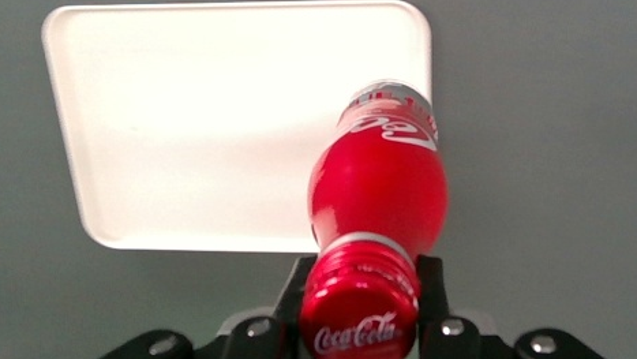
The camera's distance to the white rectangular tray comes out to 54.5 cm.
